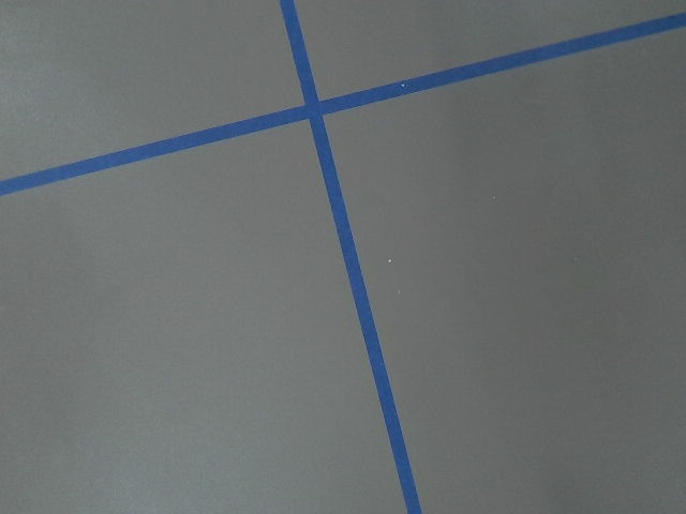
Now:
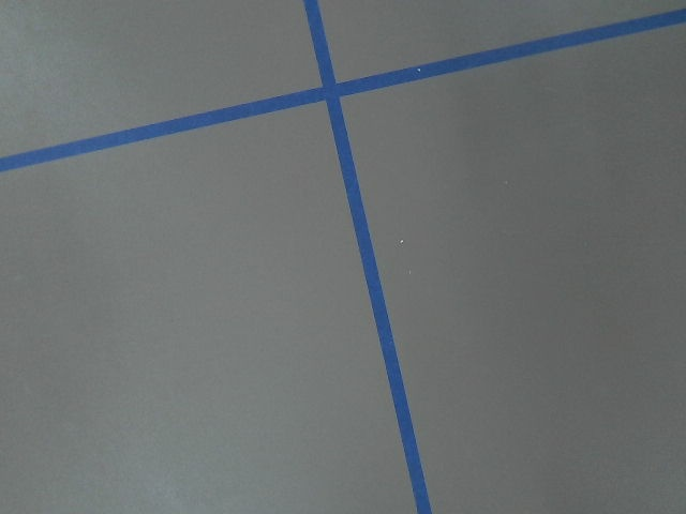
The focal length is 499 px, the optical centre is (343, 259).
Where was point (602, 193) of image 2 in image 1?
[592, 205]
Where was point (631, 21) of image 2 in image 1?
[617, 30]
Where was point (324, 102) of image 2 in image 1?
[307, 120]
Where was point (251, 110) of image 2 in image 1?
[233, 131]
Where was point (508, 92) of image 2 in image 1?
[494, 105]
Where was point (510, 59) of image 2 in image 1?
[495, 71]
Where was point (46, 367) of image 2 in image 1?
[32, 398]
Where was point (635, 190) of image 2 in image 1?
[625, 200]
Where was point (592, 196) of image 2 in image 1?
[581, 208]
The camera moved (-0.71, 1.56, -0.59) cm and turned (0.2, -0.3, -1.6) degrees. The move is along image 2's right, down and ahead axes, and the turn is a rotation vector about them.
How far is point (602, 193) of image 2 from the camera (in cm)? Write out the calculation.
In image 1: (592, 205)
Lens distortion: small
Corrected for the turn = (592, 205) rotated by (-0.2, 0.3, 1.6) degrees = (597, 214)
Disparity in y = 214 - 193 = 21 px
Pixels from centre = 214 - 259 = -45 px
Depth = (focal length * move down - pixels from centre * move ahead) / disparity = (499 * 1.56 - (-45) * (-0.59)) / 21 = (778.44 - 26.55) / 21 = 751.89 / 21 = 35.8 cm
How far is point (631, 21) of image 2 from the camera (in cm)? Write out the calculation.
In image 1: (617, 30)
Lens distortion: small
Corrected for the turn = (617, 30) rotated by (-0.2, 0.3, 1.6) degrees = (626, 39)
Disparity in y = 39 - 21 = 18 px
Pixels from centre = 39 - 259 = -220 px
Depth = (focal length * move down - pixels from centre * move ahead) / disparity = (499 * 1.56 - (-220) * (-0.59)) / 18 = (778.44 - 129.8) / 18 = 648.64 / 18 = 36.0 cm
